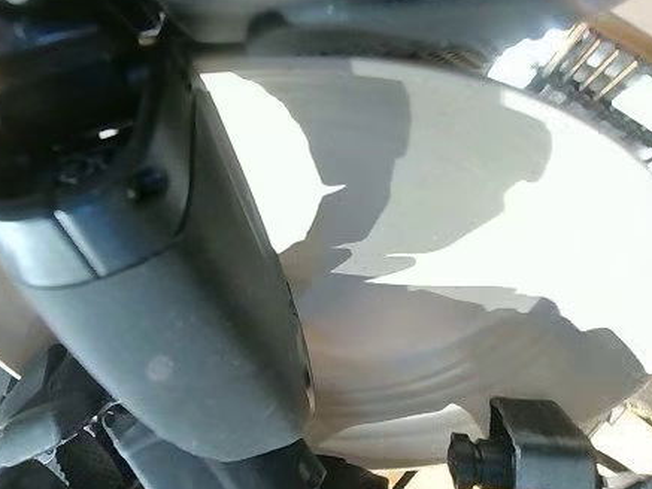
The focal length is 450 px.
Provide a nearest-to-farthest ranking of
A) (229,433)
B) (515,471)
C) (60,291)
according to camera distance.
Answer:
(60,291) → (229,433) → (515,471)

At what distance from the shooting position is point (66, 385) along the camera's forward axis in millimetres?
118

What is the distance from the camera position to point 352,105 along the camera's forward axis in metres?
0.104

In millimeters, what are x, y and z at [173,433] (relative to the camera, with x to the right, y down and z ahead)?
(-24, 30, 68)

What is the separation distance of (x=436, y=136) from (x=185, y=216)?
70 mm

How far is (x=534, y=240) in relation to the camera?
0.130 metres

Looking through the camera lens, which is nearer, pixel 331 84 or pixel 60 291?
pixel 60 291

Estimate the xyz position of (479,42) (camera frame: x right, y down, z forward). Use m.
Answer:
(0.021, -0.028, 0.066)

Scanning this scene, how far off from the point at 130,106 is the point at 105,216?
1.3 cm

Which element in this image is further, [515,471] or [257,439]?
[515,471]

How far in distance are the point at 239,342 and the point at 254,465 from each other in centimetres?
5.3

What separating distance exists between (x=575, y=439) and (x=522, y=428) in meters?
0.012

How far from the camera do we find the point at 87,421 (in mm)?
116

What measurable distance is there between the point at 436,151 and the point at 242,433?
0.250 ft

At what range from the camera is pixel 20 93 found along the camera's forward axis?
0.049m

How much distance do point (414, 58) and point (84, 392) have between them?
11.3 centimetres

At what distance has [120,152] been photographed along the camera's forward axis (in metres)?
0.047

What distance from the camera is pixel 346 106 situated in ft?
0.345

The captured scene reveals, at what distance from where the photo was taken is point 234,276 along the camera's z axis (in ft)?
0.200

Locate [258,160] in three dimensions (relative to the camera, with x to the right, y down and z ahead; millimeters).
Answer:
(-19, -23, 126)

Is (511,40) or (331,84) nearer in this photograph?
(511,40)

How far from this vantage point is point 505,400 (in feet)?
0.449

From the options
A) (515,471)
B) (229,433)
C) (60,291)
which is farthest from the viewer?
(515,471)
